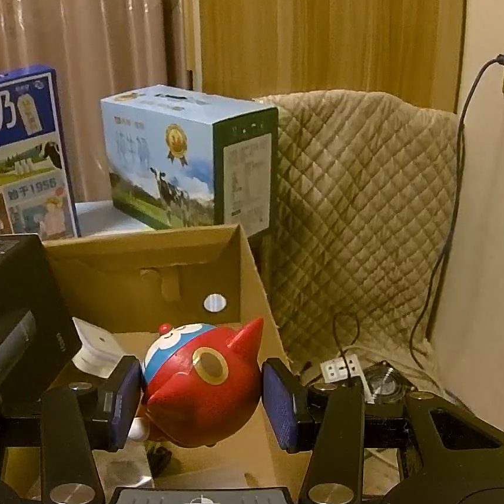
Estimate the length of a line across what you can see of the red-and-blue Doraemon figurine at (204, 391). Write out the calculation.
Real span: about 3.8 cm
Edge pixels: (202, 324), (206, 444)
Apparent span = sqrt((206 - 202)^2 + (444 - 324)^2) = 120 px
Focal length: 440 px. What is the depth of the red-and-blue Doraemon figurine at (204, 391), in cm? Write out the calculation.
Depth = focal length * real span / apparent span = 440 * 3.8 / 120 = 13.9 cm
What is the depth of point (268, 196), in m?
0.64
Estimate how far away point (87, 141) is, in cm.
155.9
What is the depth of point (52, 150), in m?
0.61
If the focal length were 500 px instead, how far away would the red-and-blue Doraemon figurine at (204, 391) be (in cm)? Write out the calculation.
Depth = focal length * real span / apparent span = 500 * 3.8 / 120 = 15.8 cm
